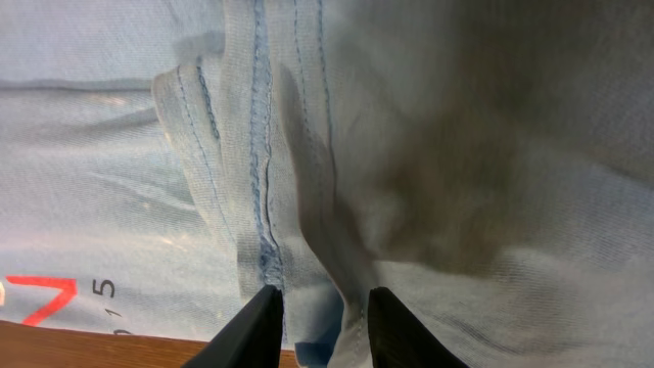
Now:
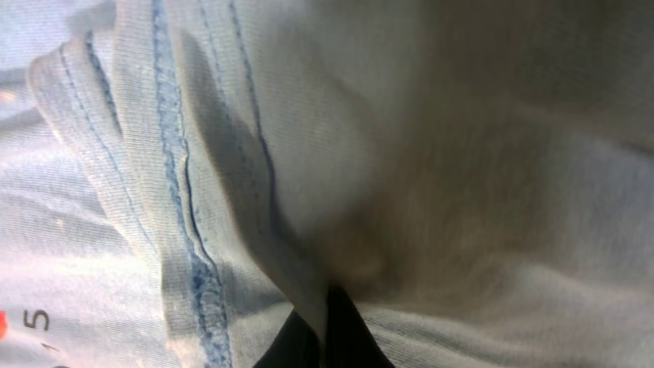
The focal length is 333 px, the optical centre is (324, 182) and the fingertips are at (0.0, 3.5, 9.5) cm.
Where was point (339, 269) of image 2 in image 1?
[378, 253]
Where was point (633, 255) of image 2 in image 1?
[616, 252]
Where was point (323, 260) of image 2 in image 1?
[365, 245]
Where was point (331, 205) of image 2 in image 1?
[376, 202]
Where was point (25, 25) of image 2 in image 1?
[139, 46]
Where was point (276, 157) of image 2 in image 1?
[340, 164]
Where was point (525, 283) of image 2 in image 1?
[530, 271]
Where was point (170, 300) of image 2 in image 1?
[243, 271]
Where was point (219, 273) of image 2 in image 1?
[281, 254]
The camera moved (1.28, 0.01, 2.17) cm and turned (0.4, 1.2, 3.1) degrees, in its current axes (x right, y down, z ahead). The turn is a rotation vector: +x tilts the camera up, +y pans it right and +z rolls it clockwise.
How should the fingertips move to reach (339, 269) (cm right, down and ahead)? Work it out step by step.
Same point in image 1: (378, 253)
Lens distortion: small
Corrected for the turn = (378, 253) rotated by (-0.4, -1.2, -3.1) degrees = (375, 252)
Shift in x = 375 − 339 = 36 px
Pixels from centre = 375 − 324 = 51 px
Depth = (focal length × move right − pixels from centre × move ahead) ÷ shift = (333 × 1.28 − 51 × 2.17) ÷ 36 = (426.24 − 110.67) ÷ 36 = 315.57 ÷ 36 = 8.8 cm
Right of the camera = (x − centre x) × depth ÷ focal length = (339 − 324) × 8.8 ÷ 333 = 0.4 cm
Down from the camera = (y − centre y) × depth ÷ focal length = (269 − 182) × 8.8 ÷ 333 = 2.3 cm
Offset = (right, down, depth) − fingertips = (0.4, 2.3, 8.8) − (0.0, 3.5, 9.5) = (0.4, -1.2, -0.7) cm
If I closed now, would that point be between the fingertips? maybe
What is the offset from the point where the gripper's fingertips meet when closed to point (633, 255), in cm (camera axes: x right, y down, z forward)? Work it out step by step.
Same point in image 1: (616, 252)
Lens distortion: small
Corrected for the turn = (616, 252) rotated by (-0.4, -1.2, -3.1) degrees = (608, 238)
Shift in x = 608 − 633 = -25 px
Pixels from centre = 608 − 324 = 284 px
Depth = (focal length × move right − pixels from centre × move ahead) ÷ shift = (333 × 1.28 − 284 × 2.17) ÷ (-25) = (426.24 − 616.28) ÷ (-25) = -190.04 ÷ (-25) = 7.6 cm
Right of the camera ≈ 7.2 cm
Down from the camera ≈ 1.7 cm
Offset = (right, down, depth) − fingertips = (7.2, 1.7, 7.6) − (0.0, 3.5, 9.5) = (7.2, -1.8, -1.9) cm
If I closed now, would that point be between the fingertips? no
